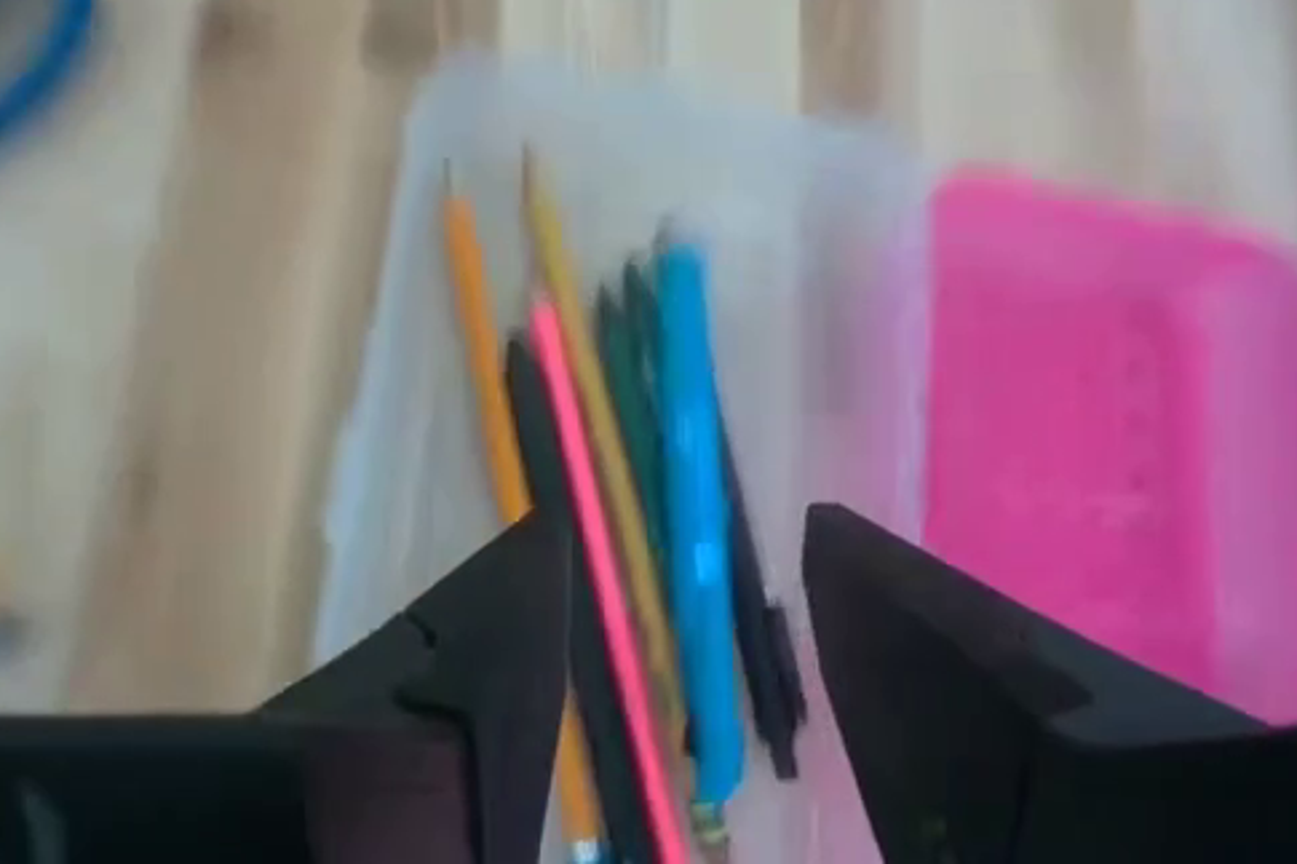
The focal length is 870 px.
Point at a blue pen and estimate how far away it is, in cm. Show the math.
Location: (696, 501)
Edges: (677, 242), (717, 813)
Size in the image = sqrt((717 - 677)^2 + (813 - 242)^2) = 572 px
Actual size: about 14.4 cm
Depth = focal length * actual size / size in the image = 870 * 14.4 / 572 = 21.9 cm
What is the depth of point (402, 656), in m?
0.066
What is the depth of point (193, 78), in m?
0.227
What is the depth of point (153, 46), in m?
0.227
